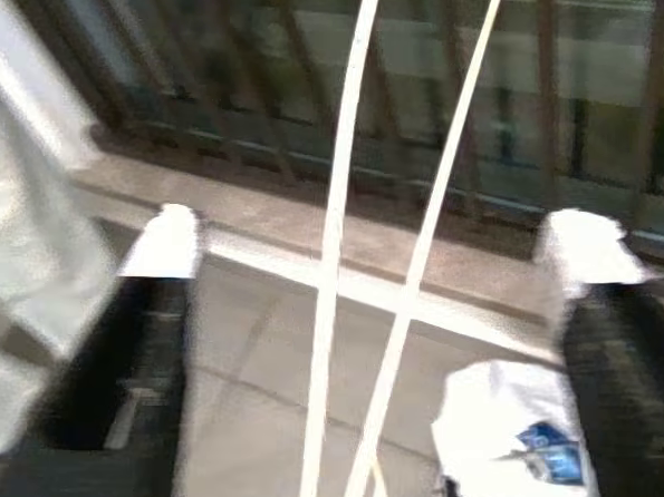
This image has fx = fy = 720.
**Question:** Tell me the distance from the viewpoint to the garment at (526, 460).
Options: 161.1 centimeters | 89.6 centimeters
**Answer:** 89.6 centimeters

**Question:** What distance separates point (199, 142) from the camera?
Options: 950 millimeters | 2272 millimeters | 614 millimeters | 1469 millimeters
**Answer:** 1469 millimeters

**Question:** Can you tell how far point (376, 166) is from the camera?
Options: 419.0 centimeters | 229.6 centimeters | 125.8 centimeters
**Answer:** 125.8 centimeters

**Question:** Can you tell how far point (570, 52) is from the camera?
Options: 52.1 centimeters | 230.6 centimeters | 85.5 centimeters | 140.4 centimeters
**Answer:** 85.5 centimeters

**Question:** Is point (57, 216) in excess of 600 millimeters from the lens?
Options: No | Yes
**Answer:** Yes

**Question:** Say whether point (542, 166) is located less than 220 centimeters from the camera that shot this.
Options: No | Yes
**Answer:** Yes

